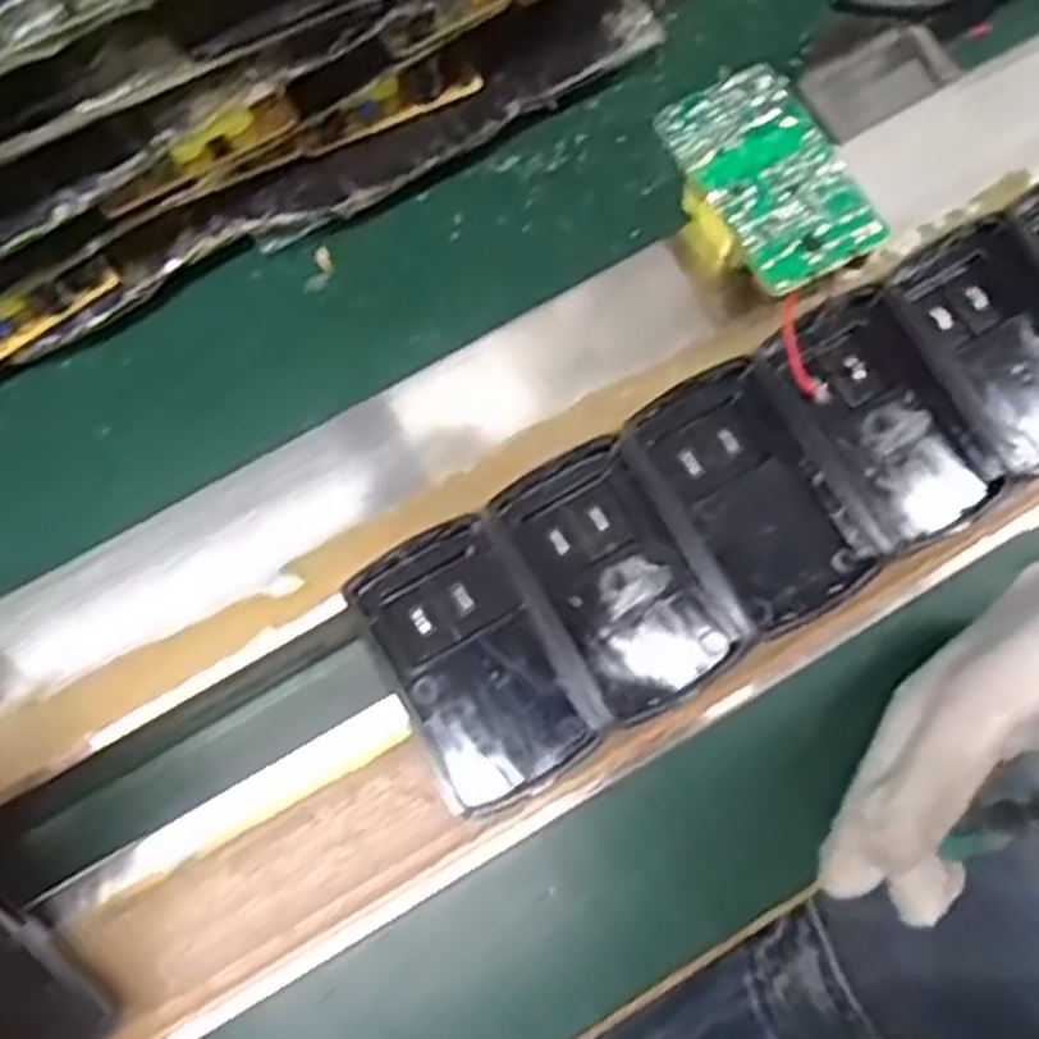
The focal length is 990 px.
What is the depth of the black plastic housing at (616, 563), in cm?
26.1
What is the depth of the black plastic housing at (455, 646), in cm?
25.5
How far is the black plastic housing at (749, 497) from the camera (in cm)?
26.5
